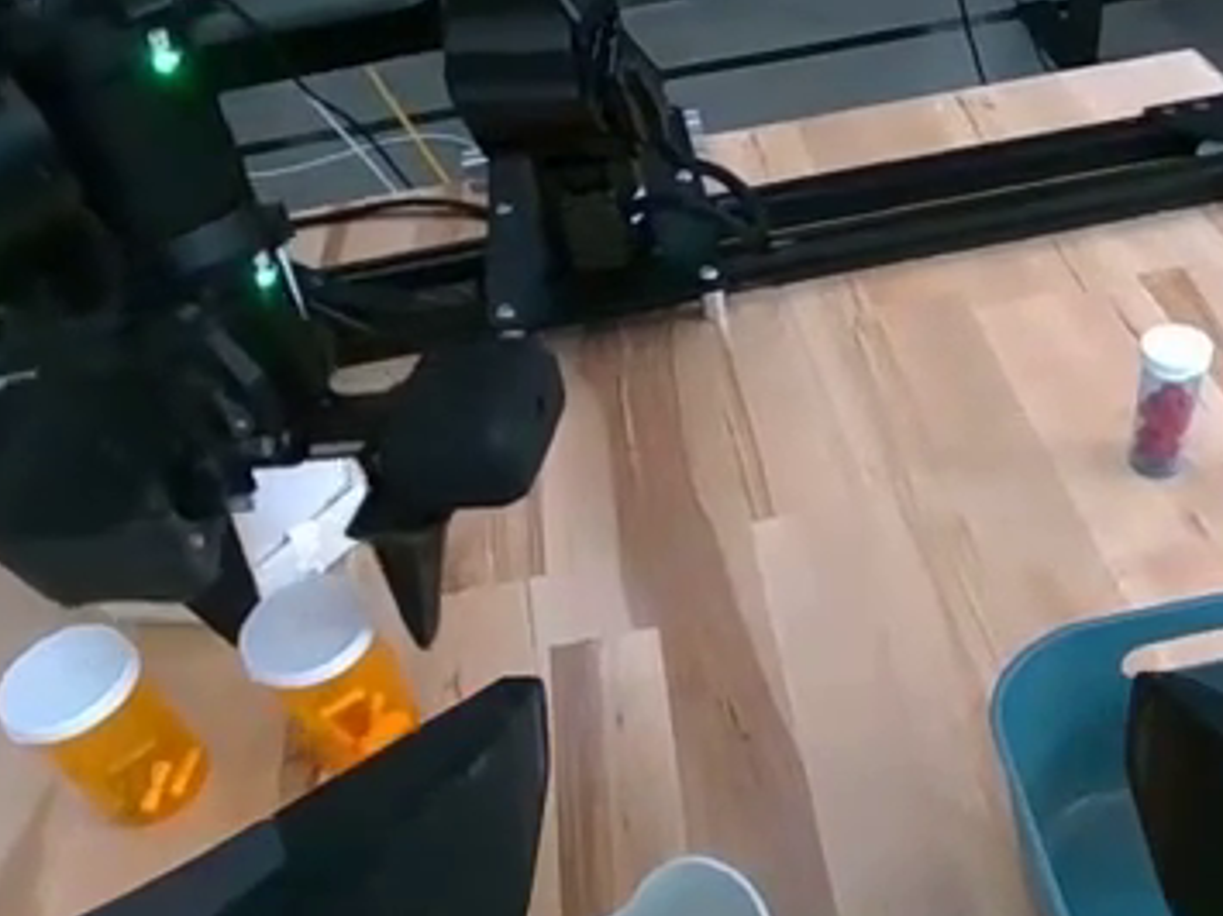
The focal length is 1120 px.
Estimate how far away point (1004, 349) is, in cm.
54.2
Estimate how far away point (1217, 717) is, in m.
0.091
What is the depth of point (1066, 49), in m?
2.594
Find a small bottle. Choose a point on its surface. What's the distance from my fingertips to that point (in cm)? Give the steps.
Where the fingertips would meet: at (857, 714), depth ≈ 10.9 cm
Small bottle: at (1169, 397), depth ≈ 44.3 cm
Ahead = object depth - fingertip depth = 44.3 - 10.9 = 33.4 cm
Right of the fingertips ≈ 15.7 cm
Down from the fingertips ≈ -6.9 cm
Distance = sqrt(ahead^2 + right^2 + down^2) = sqrt(33.4^2 + 15.7^2 + (-6.9)^2) = 37.5 cm
